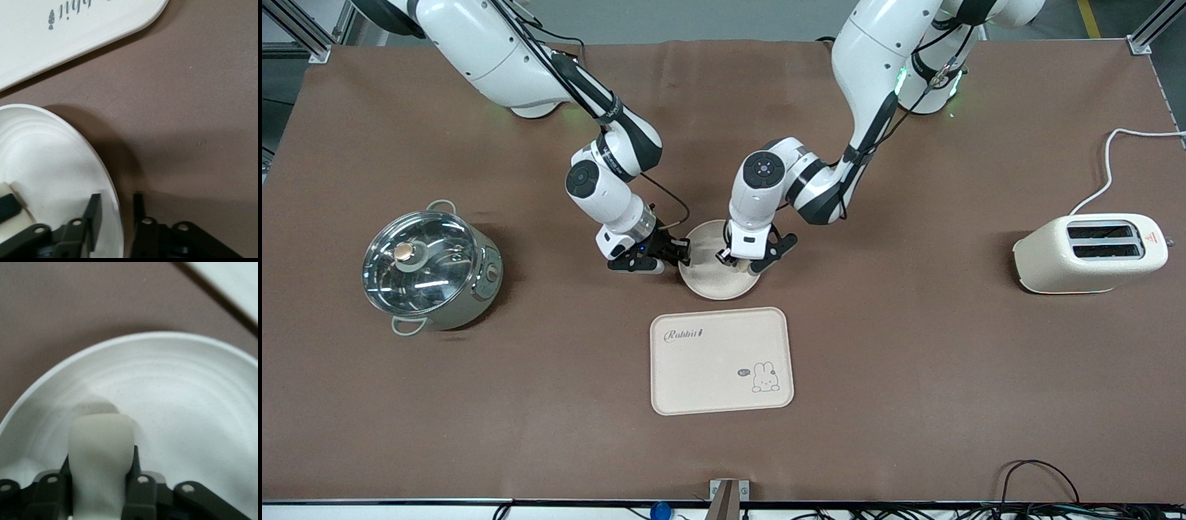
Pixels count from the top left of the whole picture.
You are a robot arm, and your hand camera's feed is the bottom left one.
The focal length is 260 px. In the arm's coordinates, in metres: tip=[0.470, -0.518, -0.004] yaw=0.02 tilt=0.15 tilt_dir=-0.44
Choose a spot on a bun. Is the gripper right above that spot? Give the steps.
Bun: pixel (101, 450)
Going straight down, the gripper lands at: (103, 470)
Offset right in the picture ~ -0.003 m
Offset up in the picture ~ 0.029 m
Picture right, in the arm's axes = (cos(yaw), sin(yaw)) = (cos(0.02), sin(0.02)) = (1.000, 0.020)
Picture up, in the arm's axes = (-sin(yaw), cos(yaw)) = (-0.020, 1.000)
Move = offset right * picture right + offset up * picture up = -0.003 * (1.000, 0.020) + 0.029 * (-0.020, 1.000) = (-0.004, 0.029) m
Goal = tip + move = (0.470, -0.518) + (-0.004, 0.029) = (0.466, -0.489) m
Length of the move = sqrt((-0.004)**2 + 0.029**2) = 0.029 m
Lined up (within 0.02 m)? 0.029 >= 0.02, so no
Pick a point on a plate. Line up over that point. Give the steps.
Plate: pixel (206, 403)
Going straight down, the gripper lands at: (103, 470)
Offset right in the picture ~ 0.065 m
Offset up in the picture ~ 0.040 m
Picture right, in the arm's axes = (cos(yaw), sin(yaw)) = (cos(0.02), sin(0.02)) = (1.000, 0.020)
Picture up, in the arm's axes = (-sin(yaw), cos(yaw)) = (-0.020, 1.000)
Move = offset right * picture right + offset up * picture up = 0.065 * (1.000, 0.020) + 0.040 * (-0.020, 1.000) = (0.064, 0.041) m
Goal = tip + move = (0.470, -0.518) + (0.064, 0.041) = (0.534, -0.477) m
Length of the move = sqrt(0.064**2 + 0.041**2) = 0.076 m
Lined up before the move (within 0.02 m)? 0.076 >= 0.02, so no
